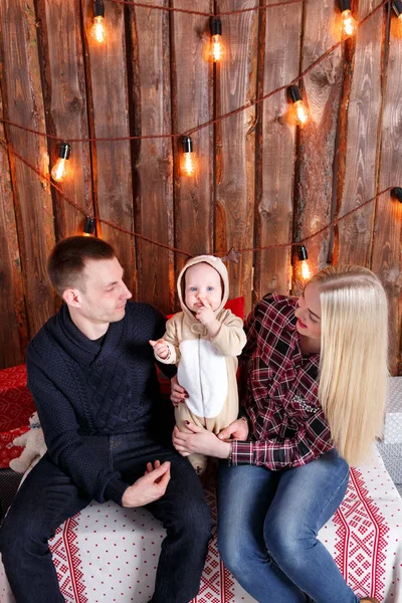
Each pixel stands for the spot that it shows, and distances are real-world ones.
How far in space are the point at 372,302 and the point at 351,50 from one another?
54.6 inches

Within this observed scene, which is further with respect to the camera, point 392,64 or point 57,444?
point 392,64

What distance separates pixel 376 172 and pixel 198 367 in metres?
1.47

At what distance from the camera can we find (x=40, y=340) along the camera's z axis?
2.01 meters

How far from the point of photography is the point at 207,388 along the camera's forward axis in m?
1.89

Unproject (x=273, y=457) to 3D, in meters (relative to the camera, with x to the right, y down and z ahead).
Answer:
(0.25, 0.53, 1.93)

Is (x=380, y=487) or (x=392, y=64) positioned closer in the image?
(x=380, y=487)

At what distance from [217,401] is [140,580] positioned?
2.11ft

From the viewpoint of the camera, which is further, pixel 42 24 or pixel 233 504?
pixel 42 24

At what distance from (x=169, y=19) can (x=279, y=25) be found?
1.61ft

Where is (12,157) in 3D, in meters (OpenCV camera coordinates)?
(-0.88, -0.67, 2.64)

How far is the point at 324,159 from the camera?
8.89 ft

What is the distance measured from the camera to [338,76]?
260 cm

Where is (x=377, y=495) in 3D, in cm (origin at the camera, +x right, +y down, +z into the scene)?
(62, 68, 197)

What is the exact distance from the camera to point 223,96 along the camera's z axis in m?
2.58

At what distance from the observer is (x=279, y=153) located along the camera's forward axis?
8.82ft

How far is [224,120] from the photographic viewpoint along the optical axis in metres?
2.62

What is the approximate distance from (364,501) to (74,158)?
1915mm

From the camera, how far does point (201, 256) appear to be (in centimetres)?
187

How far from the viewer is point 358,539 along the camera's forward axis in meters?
1.82

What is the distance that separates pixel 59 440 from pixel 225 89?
1684 millimetres
